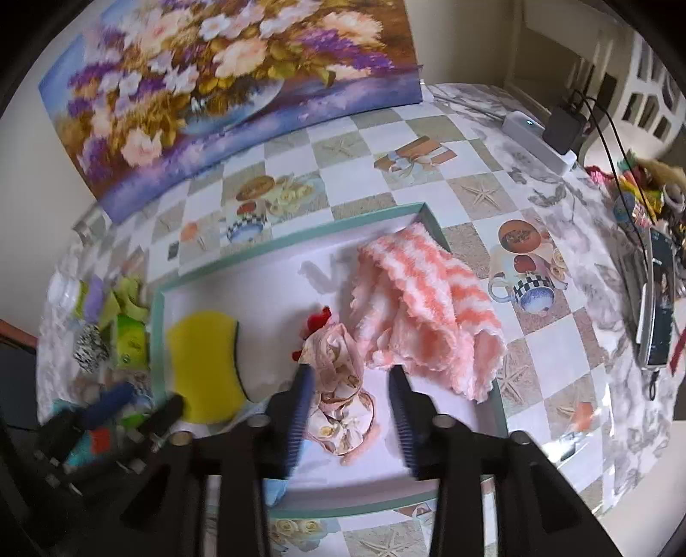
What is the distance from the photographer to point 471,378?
0.16 m

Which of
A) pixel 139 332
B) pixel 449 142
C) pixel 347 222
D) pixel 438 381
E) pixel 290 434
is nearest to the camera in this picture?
pixel 290 434

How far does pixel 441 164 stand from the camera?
265 mm

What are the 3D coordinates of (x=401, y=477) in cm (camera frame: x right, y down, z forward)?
(4.3, 13.9, 17.2)

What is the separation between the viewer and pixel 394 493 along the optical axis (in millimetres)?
163

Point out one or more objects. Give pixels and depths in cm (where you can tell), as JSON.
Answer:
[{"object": "phone", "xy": [656, 308]}, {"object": "red tuft", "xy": [317, 321]}, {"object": "pink-and-white striped fluffy cloth", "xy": [424, 312], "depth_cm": 15.6}, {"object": "zebra-striped ball", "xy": [90, 347]}, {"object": "yellow sponge", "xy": [203, 364], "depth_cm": 19.4}, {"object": "flower painting", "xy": [223, 85]}]

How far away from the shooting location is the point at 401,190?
25.9cm

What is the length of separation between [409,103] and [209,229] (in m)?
0.34

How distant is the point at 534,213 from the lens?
22.8 cm

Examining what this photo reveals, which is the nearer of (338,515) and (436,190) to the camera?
(338,515)

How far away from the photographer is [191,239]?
0.29 meters

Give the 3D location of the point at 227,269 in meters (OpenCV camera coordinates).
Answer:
(-0.120, -0.033, 0.243)

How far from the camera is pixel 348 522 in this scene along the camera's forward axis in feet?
0.54

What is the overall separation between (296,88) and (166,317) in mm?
342

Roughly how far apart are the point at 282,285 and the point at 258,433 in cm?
18.2

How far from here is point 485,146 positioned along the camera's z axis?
26.8 centimetres

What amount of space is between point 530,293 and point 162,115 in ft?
1.71

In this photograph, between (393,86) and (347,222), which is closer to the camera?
(347,222)
